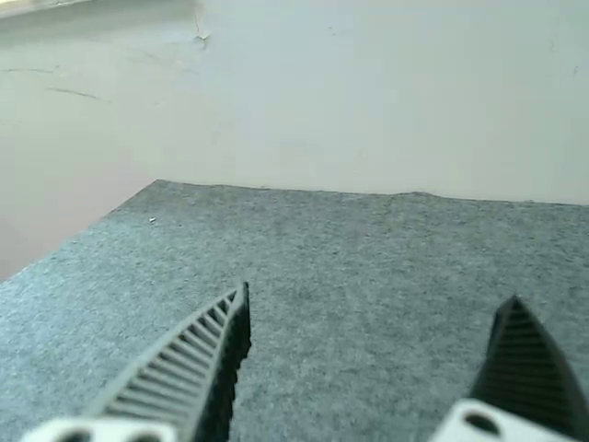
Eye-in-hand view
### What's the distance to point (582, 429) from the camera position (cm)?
7.3

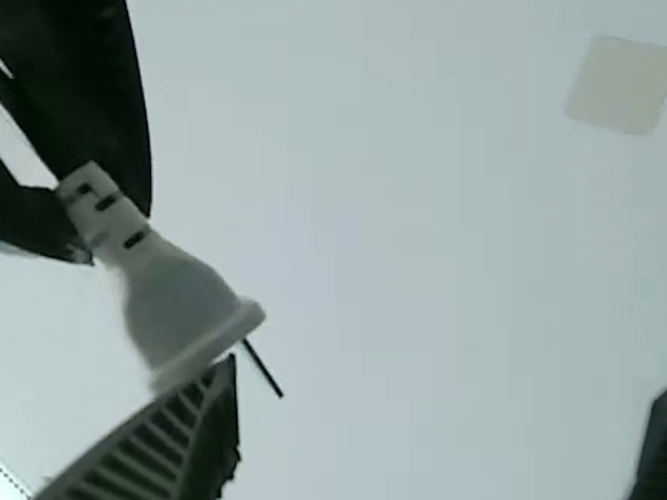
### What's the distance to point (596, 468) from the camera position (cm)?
44.6

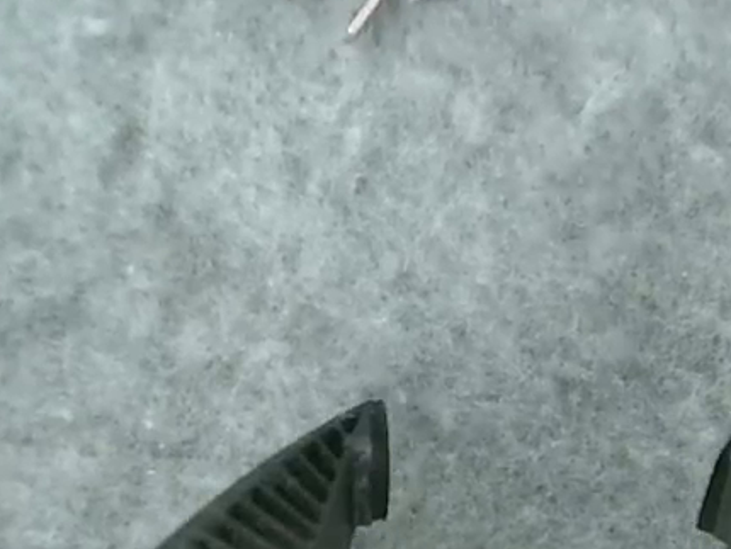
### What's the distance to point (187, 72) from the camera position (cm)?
13.7

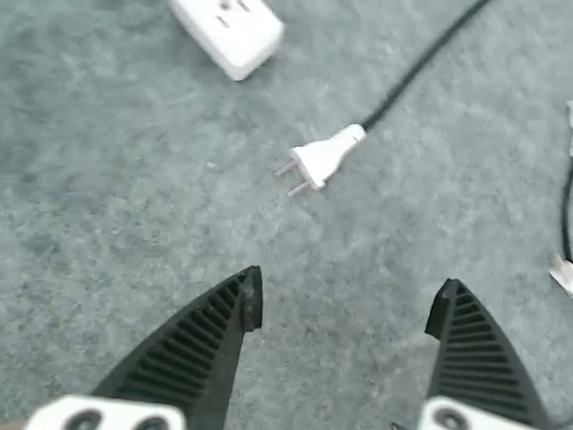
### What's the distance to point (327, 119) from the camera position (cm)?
22.1

